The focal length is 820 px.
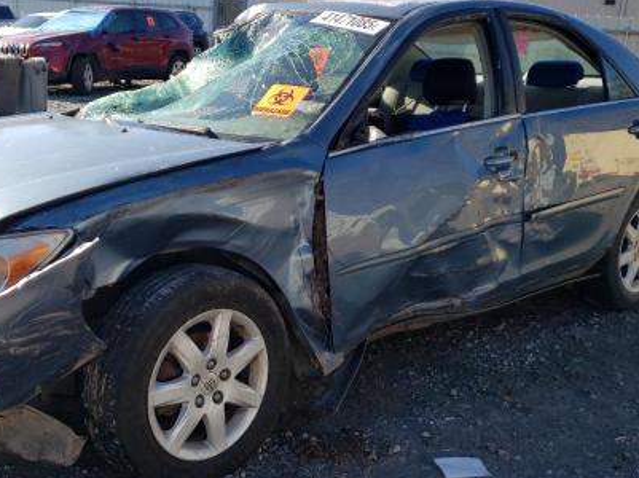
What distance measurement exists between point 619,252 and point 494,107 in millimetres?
1333

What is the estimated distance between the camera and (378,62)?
333 centimetres

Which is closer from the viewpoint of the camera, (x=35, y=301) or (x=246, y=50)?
(x=35, y=301)

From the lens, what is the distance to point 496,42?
3884 millimetres

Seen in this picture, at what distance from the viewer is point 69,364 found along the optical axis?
2340mm

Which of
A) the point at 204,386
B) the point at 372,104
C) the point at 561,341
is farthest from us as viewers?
the point at 561,341

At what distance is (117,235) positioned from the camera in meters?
2.46

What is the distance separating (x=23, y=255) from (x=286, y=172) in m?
0.97

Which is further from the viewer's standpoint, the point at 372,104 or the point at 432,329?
the point at 432,329

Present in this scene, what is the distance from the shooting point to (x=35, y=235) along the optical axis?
7.70 feet

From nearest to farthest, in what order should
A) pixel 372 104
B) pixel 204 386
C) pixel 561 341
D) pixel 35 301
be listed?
pixel 35 301 → pixel 204 386 → pixel 372 104 → pixel 561 341

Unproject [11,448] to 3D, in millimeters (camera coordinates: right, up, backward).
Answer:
(-980, -668, -2543)

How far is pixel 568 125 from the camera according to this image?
4.06 m

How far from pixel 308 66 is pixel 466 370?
1597mm

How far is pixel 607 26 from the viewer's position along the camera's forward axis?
17888mm

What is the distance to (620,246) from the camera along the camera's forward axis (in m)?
4.59

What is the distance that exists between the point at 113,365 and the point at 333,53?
5.47ft

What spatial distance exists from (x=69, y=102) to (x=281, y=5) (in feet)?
34.5

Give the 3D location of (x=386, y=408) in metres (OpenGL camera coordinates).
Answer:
(0.28, -0.71, -3.47)

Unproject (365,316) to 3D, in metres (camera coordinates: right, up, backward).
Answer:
(0.18, -0.30, -3.17)

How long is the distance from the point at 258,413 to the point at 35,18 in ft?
60.2

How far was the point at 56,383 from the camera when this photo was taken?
243 centimetres
